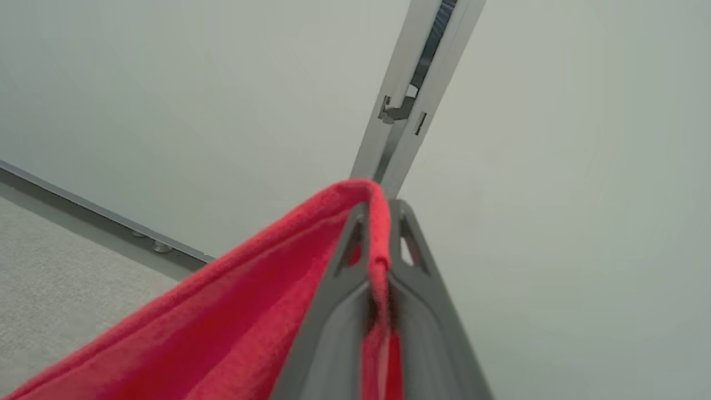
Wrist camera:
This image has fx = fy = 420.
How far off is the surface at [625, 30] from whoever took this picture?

approx. 0.450 m

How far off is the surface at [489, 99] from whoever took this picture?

approx. 0.534 m

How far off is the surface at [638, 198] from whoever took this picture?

approx. 0.557 m

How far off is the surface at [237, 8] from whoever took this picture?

approx. 0.572 m

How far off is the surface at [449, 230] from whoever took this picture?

approx. 0.653 m

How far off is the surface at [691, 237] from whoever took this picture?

approx. 0.562 m

